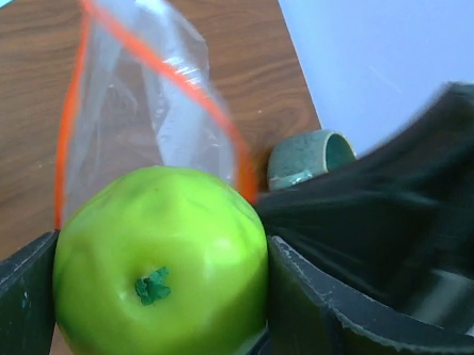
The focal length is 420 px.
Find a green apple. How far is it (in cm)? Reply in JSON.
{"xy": [161, 263], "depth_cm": 11.3}
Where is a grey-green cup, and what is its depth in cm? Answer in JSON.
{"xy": [313, 152], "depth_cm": 47.6}
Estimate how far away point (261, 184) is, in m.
0.521
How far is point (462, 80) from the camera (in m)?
0.572
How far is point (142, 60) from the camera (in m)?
0.172
